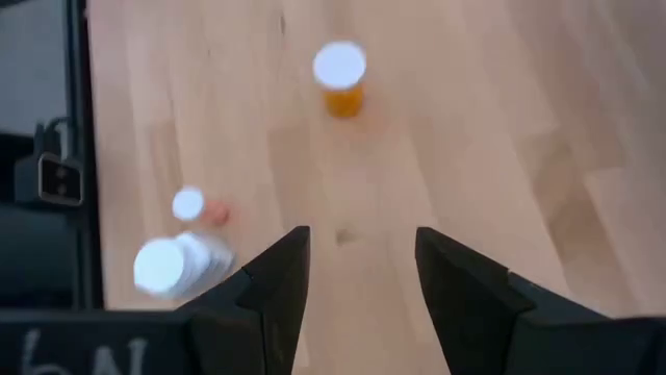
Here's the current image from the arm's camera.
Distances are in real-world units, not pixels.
Q: What distance is there between point (x=551, y=78) and point (x=562, y=46)?
A: 0.039 m
Q: What's the z-distance of point (x=493, y=188) from the camera?
A: 0.317 m
Q: Looking at this photo, what's the depth of point (x=407, y=22)?
A: 0.366 m
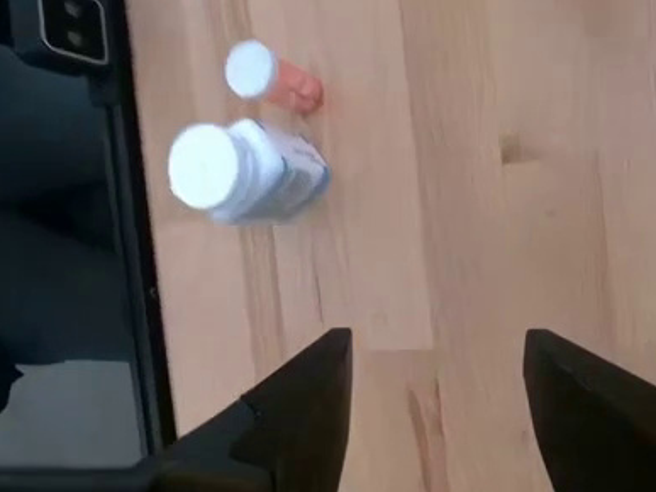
Q: What distance is there between point (x=621, y=24) and point (x=166, y=280)?
A: 0.311 m
Q: What's the z-distance of point (x=360, y=175) from the camera?
A: 0.318 m
Q: Looking at this photo, what's the depth of point (x=480, y=209)?
A: 0.290 m
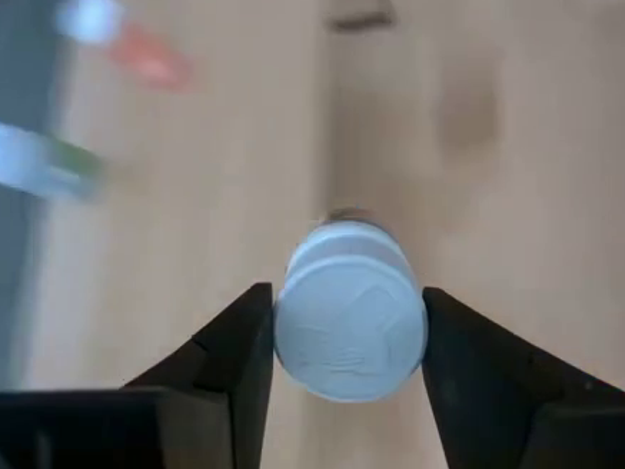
Q: What distance is there between point (x=511, y=345) and point (x=225, y=223)?
A: 0.189 m
Q: What's the z-distance of point (x=225, y=223) from the camera?
A: 0.245 m
Q: Looking at this photo, what's the depth of point (x=548, y=266)?
A: 0.317 m
